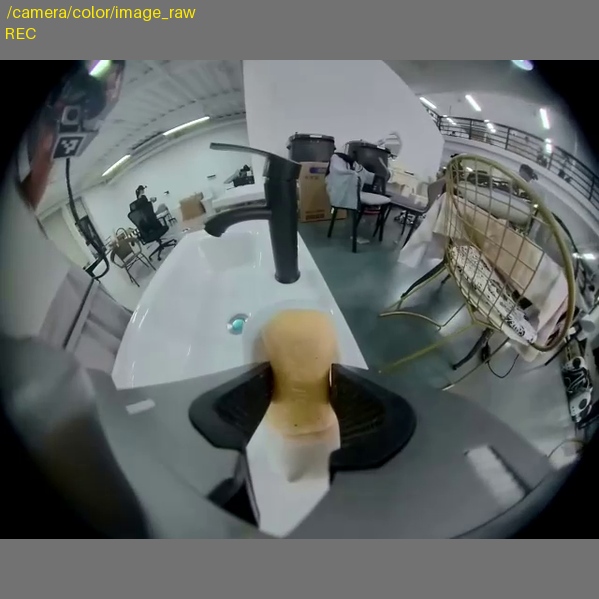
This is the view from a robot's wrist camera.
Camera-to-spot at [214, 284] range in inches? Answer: 15.8
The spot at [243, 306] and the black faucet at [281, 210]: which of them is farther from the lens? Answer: spot at [243, 306]
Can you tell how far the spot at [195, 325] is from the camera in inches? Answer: 11.9
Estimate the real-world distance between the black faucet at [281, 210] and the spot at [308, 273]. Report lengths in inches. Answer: 4.8
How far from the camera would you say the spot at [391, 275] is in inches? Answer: 38.4
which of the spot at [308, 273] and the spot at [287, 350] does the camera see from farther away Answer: spot at [308, 273]
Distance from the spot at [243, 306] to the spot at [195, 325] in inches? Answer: 5.3
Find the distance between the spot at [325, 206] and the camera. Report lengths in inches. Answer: 59.7
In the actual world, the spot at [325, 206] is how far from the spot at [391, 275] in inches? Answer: 44.9
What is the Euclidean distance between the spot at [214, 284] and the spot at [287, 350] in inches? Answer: 16.3
